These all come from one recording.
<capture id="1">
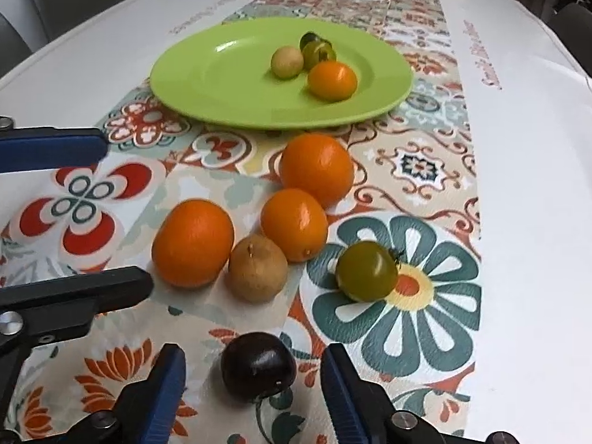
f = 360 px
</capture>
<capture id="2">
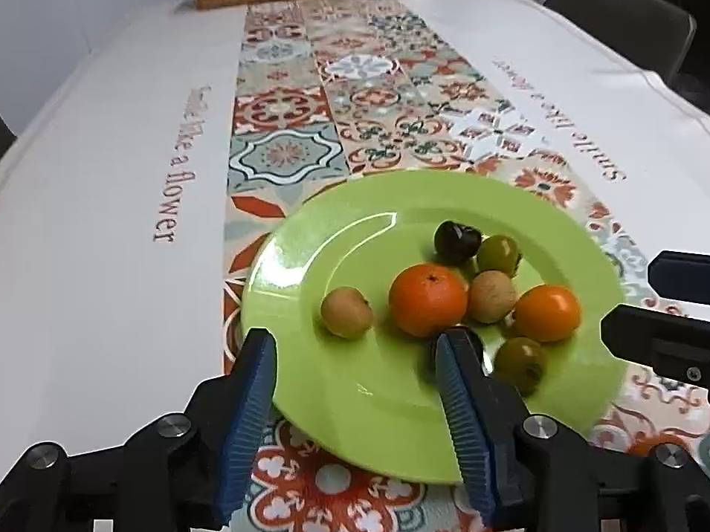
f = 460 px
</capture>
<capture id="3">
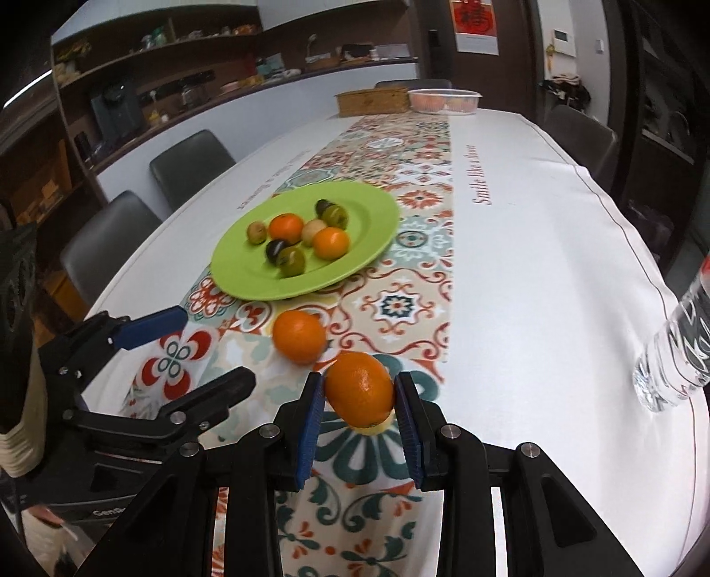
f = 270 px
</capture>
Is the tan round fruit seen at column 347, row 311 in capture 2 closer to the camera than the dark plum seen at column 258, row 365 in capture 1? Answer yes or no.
No
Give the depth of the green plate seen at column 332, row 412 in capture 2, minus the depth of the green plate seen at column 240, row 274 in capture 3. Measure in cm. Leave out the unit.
-6.8
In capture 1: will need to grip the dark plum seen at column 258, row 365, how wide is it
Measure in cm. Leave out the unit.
2.7
